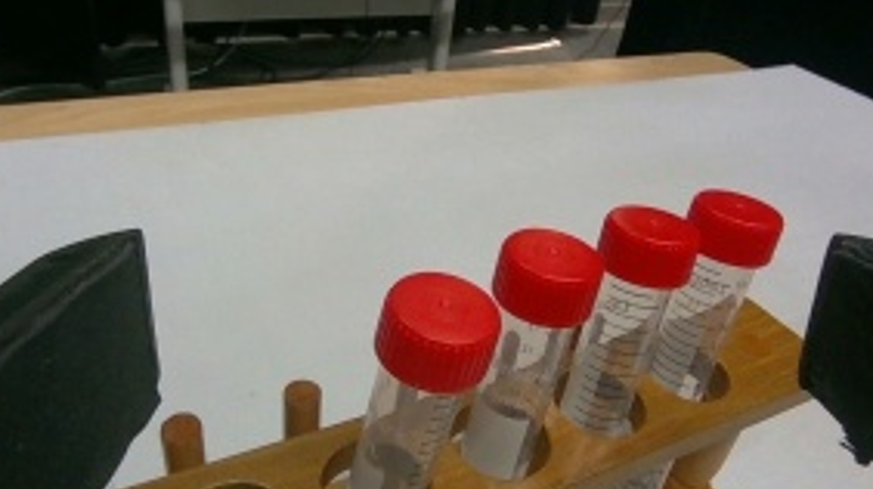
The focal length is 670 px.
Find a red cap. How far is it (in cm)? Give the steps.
Position in the image: (441, 320)
Edges: (381, 314), (492, 351)
Size in pixels = √((492 − 381)² + (351 − 314)²) = 117 px
Real size ≈ 1.9 cm
Distance from the camera = focal length × real size ÷ size in pixels = 670 × 1.9 ÷ 117 = 10.9 cm
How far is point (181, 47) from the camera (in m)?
1.67
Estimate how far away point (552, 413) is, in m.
0.16
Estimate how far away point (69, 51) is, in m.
1.59
